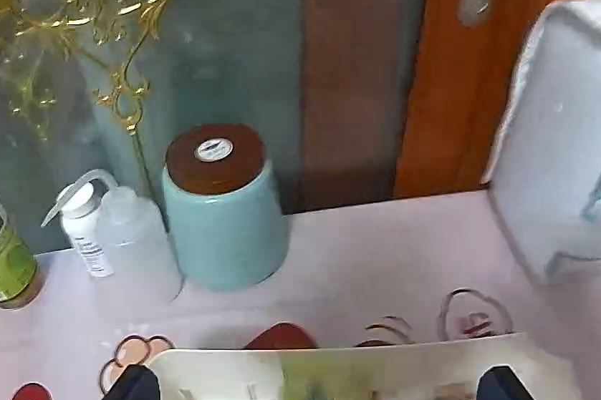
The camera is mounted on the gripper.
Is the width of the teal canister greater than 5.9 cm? yes
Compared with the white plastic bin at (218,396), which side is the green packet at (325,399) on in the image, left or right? right
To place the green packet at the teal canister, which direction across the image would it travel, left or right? left
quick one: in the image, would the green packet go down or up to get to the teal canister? up
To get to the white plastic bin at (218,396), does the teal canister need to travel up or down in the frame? down
